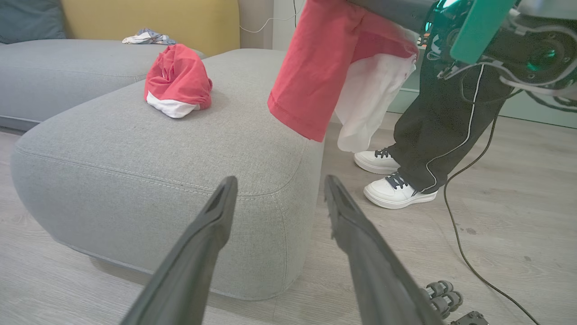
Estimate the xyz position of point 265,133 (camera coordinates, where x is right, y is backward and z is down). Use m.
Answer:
(-0.038, -0.389, -0.038)

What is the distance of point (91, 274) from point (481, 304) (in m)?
0.95

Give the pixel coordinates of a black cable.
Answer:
[452, 218]

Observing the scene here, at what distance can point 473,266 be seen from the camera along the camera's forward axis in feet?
1.95

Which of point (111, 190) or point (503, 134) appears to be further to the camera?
point (503, 134)

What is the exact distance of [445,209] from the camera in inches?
30.58

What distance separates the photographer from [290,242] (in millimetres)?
337

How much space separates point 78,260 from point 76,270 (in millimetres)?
27

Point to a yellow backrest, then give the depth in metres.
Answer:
(148, 17), 1.157 metres

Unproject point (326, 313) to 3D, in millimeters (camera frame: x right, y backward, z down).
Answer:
(88, -480, 350)

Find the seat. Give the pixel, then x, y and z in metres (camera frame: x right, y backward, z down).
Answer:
[135, 144], at (-0.236, -0.341, -0.017)

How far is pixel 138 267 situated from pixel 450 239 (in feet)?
2.73

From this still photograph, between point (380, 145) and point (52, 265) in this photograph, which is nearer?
point (52, 265)

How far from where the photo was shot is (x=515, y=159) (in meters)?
1.10

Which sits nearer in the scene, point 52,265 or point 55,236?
point 55,236

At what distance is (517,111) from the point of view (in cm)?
155.3

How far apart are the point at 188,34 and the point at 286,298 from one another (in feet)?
4.28

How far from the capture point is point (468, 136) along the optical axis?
22.35 inches

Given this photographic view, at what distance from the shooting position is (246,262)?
1.103ft

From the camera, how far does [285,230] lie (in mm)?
324
